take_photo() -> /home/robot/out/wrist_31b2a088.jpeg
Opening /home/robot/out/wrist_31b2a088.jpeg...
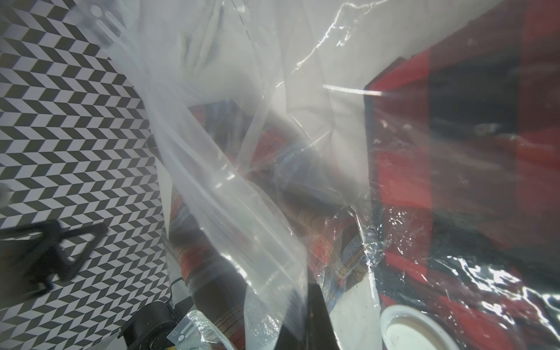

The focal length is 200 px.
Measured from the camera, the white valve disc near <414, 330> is 0.137 m away.
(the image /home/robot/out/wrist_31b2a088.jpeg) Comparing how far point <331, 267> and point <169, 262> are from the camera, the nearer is point <331, 267>.
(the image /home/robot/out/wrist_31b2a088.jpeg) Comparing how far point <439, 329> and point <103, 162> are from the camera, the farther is point <103, 162>.
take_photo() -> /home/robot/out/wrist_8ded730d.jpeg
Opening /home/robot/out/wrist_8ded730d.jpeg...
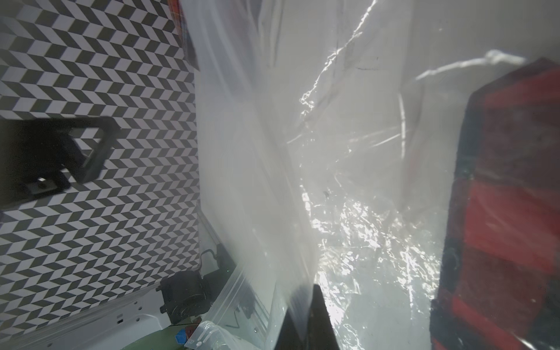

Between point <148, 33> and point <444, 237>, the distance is 0.623 m.
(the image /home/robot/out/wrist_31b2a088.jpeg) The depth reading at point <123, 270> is 0.626 m.
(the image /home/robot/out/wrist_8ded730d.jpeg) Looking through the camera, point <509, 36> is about 0.098 m away.
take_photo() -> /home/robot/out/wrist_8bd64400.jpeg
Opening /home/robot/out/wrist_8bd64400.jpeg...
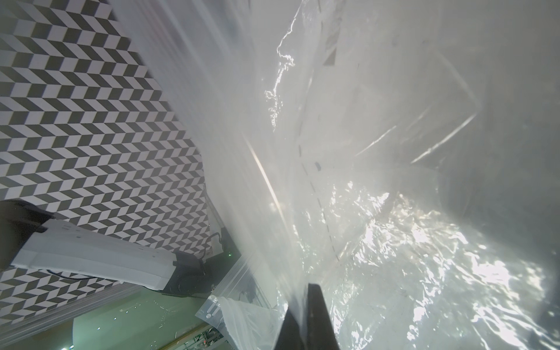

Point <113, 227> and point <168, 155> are 0.252 m apart.
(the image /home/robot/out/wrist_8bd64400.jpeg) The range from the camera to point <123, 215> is 0.571 m.
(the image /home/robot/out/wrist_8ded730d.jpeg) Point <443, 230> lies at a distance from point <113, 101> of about 0.628 m.
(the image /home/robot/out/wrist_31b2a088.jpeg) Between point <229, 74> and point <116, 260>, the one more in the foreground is point <229, 74>.
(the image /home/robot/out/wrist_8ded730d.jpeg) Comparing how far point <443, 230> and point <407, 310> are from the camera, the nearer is point <443, 230>.
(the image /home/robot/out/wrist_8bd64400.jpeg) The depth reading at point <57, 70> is 0.379 m.
